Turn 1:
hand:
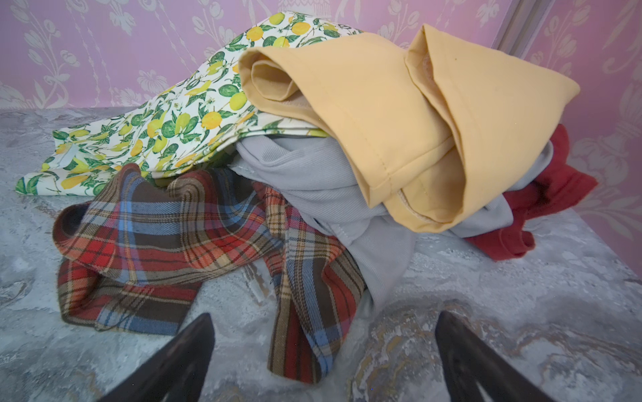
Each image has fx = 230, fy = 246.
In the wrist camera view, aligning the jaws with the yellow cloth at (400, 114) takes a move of five centimetres to the right and seven centimetres up.
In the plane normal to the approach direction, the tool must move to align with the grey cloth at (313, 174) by zero centimetres to the left and four centimetres up.
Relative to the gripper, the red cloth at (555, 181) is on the right.
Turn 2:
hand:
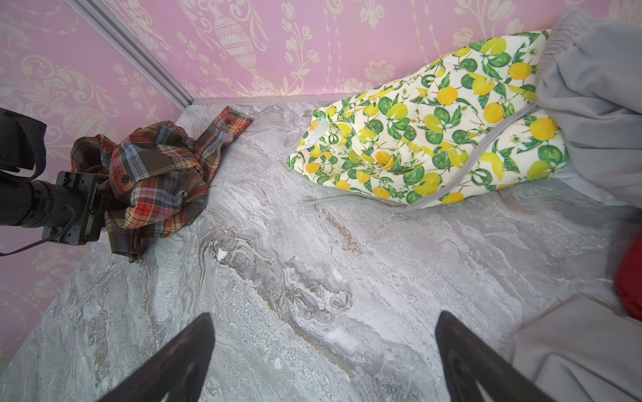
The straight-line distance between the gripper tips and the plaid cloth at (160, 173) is forty-two centimetres.
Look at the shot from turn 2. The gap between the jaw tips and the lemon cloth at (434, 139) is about twenty-four centimetres.
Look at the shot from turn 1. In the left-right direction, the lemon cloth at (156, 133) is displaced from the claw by nineteen centimetres to the left.
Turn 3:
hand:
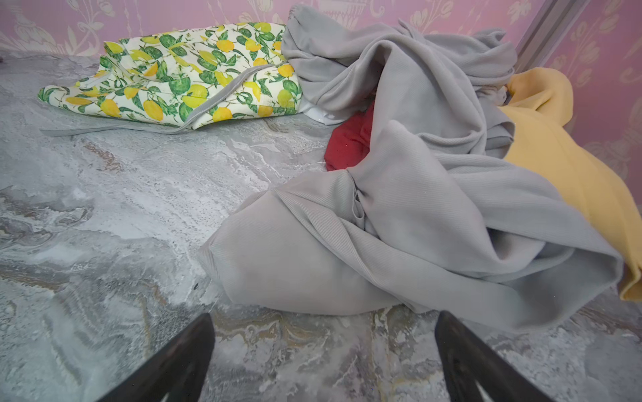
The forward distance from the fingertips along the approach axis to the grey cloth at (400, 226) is seven centimetres.
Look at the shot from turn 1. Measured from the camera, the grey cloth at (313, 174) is fourteen centimetres away.
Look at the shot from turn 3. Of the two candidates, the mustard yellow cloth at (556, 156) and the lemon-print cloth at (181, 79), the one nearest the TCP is the mustard yellow cloth.
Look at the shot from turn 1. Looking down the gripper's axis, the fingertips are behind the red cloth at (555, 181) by ten centimetres.
